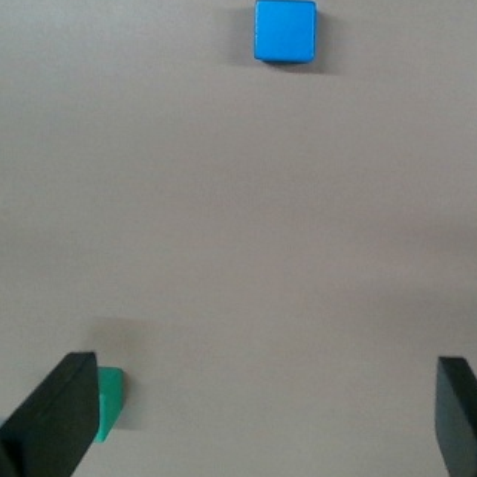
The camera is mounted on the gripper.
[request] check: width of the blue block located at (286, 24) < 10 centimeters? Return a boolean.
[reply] true
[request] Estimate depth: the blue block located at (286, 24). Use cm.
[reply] 47.8
